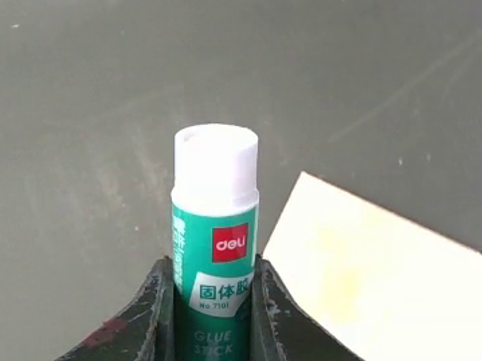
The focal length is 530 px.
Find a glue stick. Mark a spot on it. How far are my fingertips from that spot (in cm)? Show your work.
Where the fingertips would meet: pixel (219, 271), depth ≈ 14.9 cm
Glue stick: pixel (215, 195), depth ≈ 10.9 cm
Forward = object depth - fingertip depth = 10.9 - 14.9 = -4.0 cm
Right of the fingertips ≈ 0.0 cm
Down from the fingertips ≈ -2.1 cm
Distance = √(forward² + right² + down²) = √((-4.0)² + 0.0² + (-2.1)²) = 4.5 cm
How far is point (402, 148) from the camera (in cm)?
31.7
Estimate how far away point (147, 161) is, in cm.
33.4
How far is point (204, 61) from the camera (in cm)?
32.8
